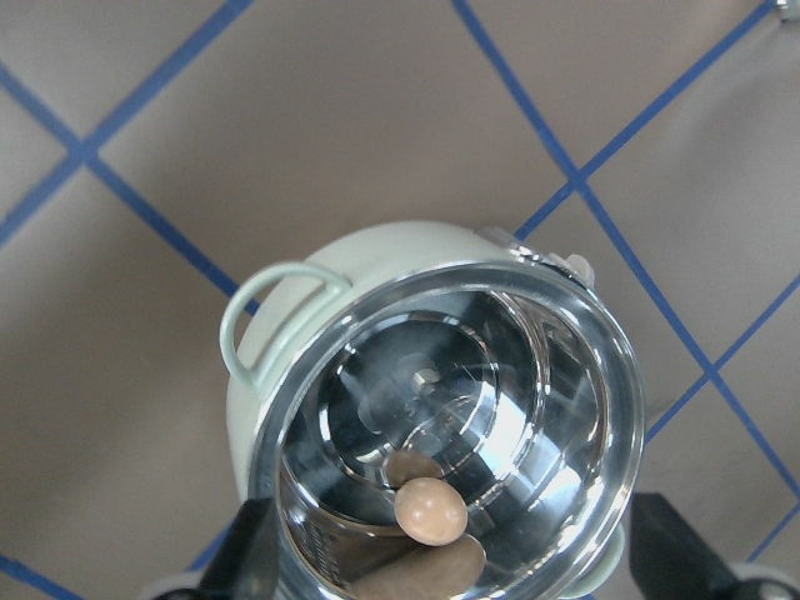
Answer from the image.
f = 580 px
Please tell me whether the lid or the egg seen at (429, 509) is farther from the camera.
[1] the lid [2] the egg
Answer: [1] the lid
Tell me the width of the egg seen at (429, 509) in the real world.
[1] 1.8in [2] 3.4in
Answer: [1] 1.8in
